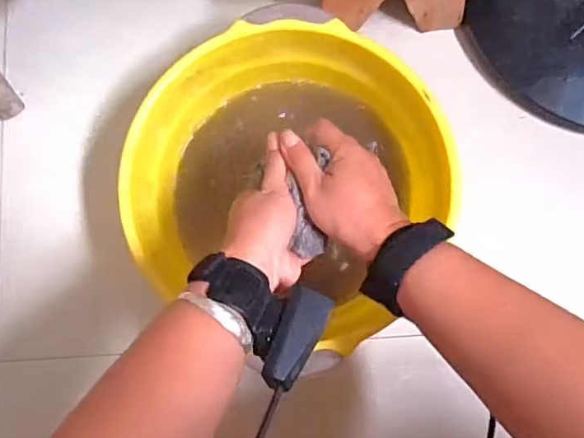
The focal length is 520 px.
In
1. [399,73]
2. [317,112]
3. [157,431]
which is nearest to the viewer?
[157,431]

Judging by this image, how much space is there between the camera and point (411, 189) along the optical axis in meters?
0.55

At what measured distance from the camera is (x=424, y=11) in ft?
1.97

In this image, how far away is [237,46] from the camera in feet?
1.65

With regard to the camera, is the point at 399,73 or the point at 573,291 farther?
the point at 573,291

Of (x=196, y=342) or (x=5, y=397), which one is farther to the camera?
(x=5, y=397)

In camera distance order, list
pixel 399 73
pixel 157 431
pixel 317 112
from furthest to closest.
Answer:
1. pixel 317 112
2. pixel 399 73
3. pixel 157 431

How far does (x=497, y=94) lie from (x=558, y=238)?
0.617 feet

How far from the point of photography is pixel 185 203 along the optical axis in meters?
0.56

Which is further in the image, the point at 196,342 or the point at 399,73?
the point at 399,73

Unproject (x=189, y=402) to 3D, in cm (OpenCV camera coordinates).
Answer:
(-5.9, 10.6, 30.3)

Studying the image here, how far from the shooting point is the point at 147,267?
482mm

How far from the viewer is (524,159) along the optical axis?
2.030 ft

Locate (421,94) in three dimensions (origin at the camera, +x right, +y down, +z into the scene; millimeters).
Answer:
(122, -118, 483)

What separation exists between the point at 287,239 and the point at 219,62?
215 mm

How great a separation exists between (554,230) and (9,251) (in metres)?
0.65

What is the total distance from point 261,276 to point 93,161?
13.32 inches

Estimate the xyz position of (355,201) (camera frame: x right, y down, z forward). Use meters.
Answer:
(0.048, -0.014, 0.388)

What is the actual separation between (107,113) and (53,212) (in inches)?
6.61

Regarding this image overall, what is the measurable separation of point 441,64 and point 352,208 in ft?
1.16

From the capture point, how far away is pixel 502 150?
0.62 meters

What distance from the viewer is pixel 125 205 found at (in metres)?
0.48
